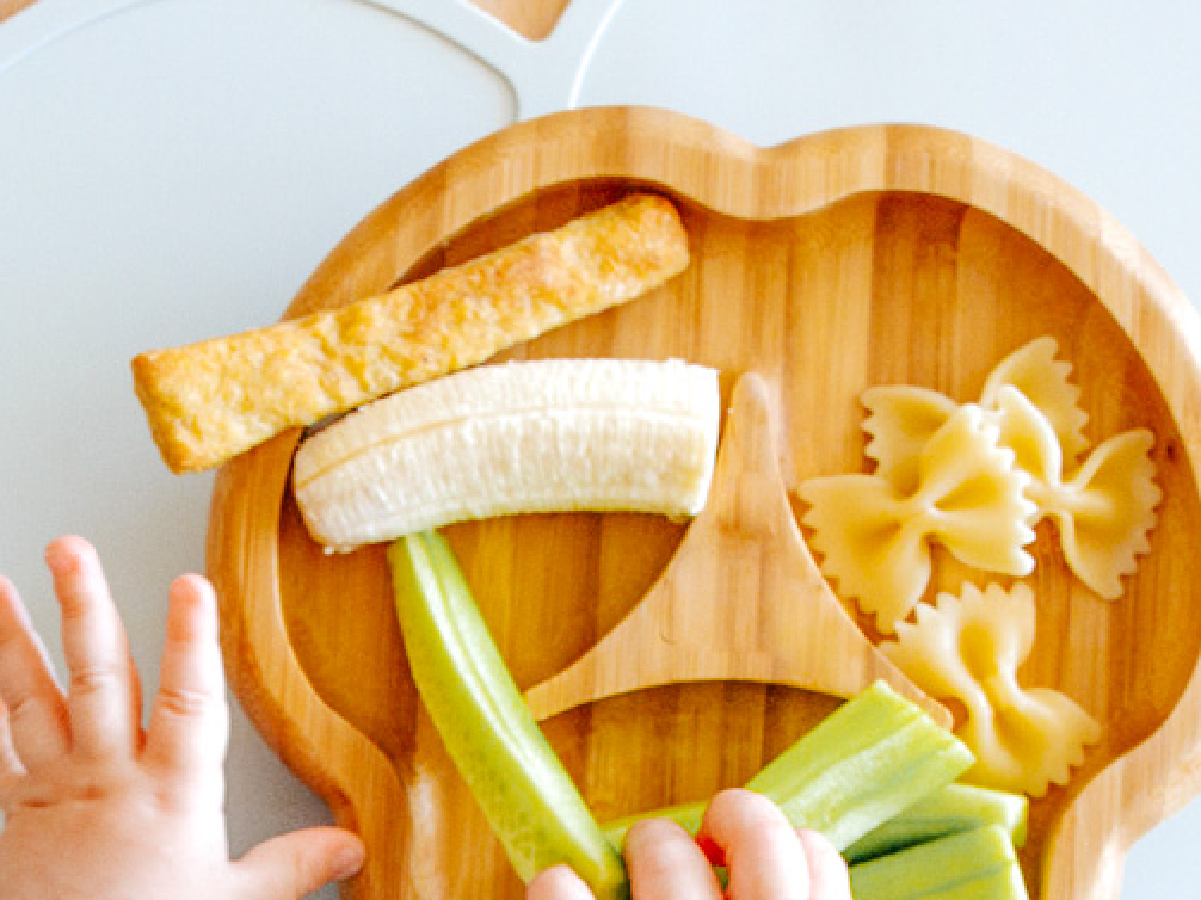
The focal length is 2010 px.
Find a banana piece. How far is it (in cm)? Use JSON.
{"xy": [514, 447], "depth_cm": 37.0}
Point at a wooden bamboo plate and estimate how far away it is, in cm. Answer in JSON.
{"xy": [734, 581], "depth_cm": 38.0}
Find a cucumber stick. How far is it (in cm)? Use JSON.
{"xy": [493, 724], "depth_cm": 36.7}
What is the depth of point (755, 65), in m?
0.42
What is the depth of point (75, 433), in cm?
41.5
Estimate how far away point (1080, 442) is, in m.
0.39
